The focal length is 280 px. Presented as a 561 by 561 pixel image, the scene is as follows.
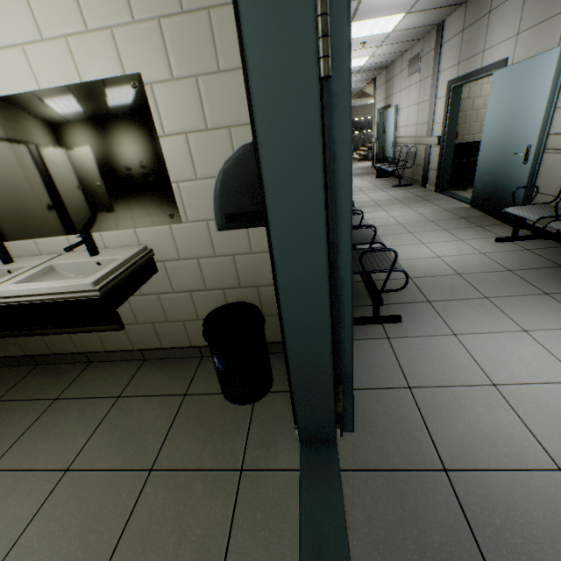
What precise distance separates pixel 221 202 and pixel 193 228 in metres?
0.86

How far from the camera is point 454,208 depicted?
5.26 m

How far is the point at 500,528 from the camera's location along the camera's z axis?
3.71 feet

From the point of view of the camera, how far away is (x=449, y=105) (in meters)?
5.76

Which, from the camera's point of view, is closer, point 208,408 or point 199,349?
point 208,408

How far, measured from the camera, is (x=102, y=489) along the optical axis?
1.45 metres

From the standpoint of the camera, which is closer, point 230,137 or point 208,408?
point 230,137

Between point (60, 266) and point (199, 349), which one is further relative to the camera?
point (199, 349)

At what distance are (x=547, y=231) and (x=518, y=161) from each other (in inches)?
50.6

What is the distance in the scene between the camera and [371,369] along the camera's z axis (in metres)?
1.96

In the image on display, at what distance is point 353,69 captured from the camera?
9039 millimetres

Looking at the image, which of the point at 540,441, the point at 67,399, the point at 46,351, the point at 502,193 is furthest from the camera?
the point at 502,193

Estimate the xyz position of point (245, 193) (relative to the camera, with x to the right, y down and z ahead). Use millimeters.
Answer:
(-125, -315, 1015)

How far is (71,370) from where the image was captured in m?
2.35

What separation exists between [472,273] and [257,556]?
3.06 metres

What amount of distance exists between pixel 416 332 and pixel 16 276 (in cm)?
275

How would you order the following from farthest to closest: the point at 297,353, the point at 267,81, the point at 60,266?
the point at 60,266 → the point at 297,353 → the point at 267,81

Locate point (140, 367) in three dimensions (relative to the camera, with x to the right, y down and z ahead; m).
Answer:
(-1.13, 0.71, 2.27)

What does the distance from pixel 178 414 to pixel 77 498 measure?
591 millimetres

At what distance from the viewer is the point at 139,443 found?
5.45 feet

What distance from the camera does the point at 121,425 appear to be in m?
1.79

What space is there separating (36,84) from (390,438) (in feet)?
8.89

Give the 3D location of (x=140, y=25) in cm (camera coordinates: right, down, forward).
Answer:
(-69, -125, 138)
